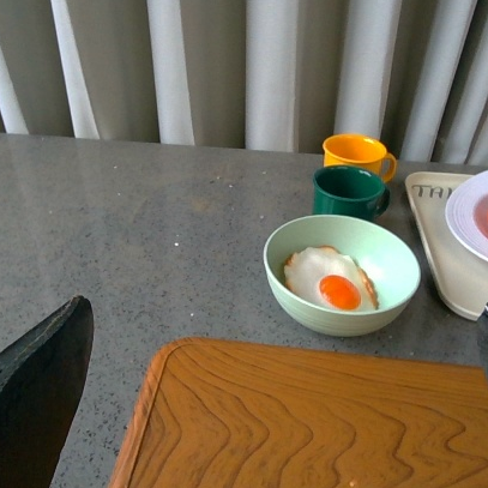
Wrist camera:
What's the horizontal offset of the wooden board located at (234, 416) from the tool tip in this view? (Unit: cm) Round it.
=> Estimate: 1 cm to the left.
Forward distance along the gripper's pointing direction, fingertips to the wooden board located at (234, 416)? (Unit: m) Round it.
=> Approximately 0.13 m.
